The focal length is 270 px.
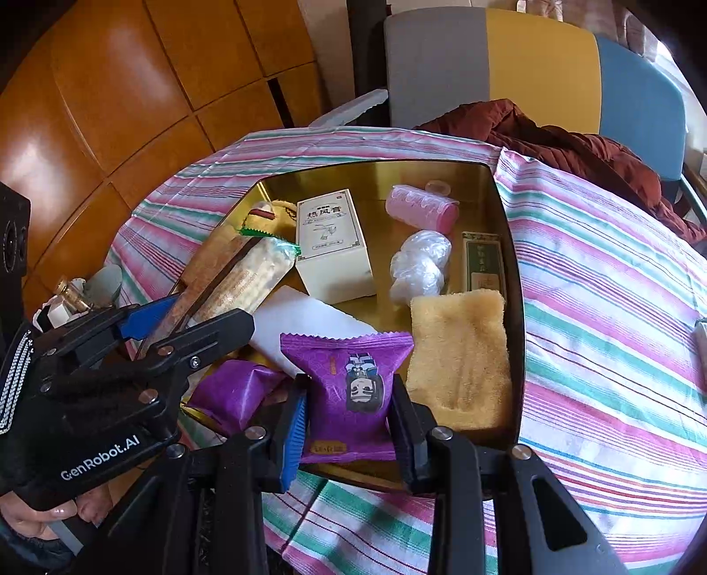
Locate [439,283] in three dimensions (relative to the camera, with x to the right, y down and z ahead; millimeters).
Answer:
(63, -17, 177)

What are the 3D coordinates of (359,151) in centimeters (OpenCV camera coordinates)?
(2.0, -26.3, 40.1)

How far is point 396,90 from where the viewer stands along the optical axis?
2.446 ft

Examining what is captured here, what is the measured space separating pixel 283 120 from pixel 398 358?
132.1 cm

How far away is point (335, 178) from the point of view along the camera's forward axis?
0.955 ft

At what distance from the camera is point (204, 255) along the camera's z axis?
0.23 metres

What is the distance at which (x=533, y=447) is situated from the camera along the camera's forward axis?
0.417ft

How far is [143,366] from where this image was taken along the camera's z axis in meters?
0.08

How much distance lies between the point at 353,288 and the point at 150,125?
95.2cm

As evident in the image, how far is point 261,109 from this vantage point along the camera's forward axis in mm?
891

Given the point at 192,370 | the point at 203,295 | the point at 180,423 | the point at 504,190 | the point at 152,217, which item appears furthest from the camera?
the point at 152,217

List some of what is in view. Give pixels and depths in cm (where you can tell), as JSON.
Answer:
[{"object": "pink roll", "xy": [420, 207], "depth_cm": 22.9}, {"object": "gold tin tray", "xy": [471, 210], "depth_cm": 25.4}, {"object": "tablecloth", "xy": [609, 283]}, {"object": "cream box", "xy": [334, 243], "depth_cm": 19.3}, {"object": "purple snack packet", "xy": [353, 389], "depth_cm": 9.8}]

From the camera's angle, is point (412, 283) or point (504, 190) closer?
point (412, 283)

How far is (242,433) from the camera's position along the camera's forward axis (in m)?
0.08

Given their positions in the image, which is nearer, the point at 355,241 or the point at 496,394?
the point at 496,394

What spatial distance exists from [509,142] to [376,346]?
0.52 meters

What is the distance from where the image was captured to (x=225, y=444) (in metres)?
0.07

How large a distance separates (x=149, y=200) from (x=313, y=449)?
0.90 metres
